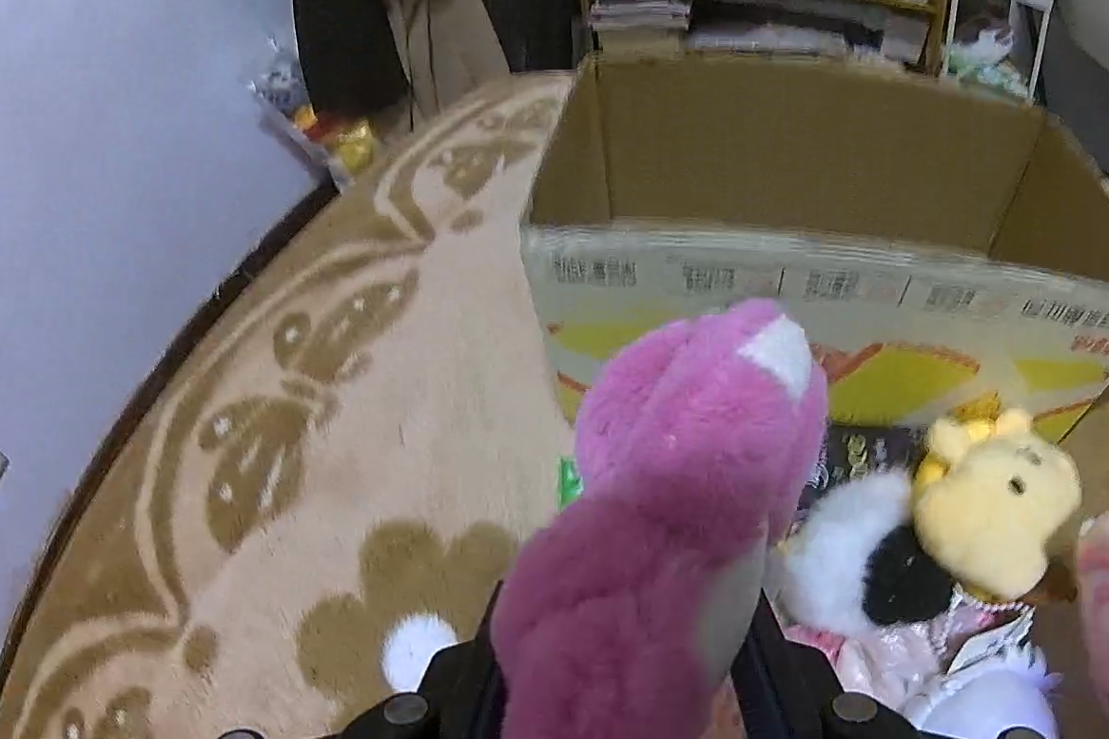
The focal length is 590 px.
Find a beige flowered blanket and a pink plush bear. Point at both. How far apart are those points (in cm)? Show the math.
Beige flowered blanket: pixel (343, 467), depth: about 25.9 cm
Pink plush bear: pixel (624, 609), depth: about 8.0 cm
Difference across the image: about 13.7 cm
Depth difference = 25.9 - 8.0 = 17.9 cm
Total distance = sqrt(difference across the image^2 + depth difference^2) = sqrt(13.7^2 + 17.9^2) = 22.5 cm
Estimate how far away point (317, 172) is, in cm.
109.4
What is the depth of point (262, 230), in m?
1.023
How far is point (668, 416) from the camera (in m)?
0.091
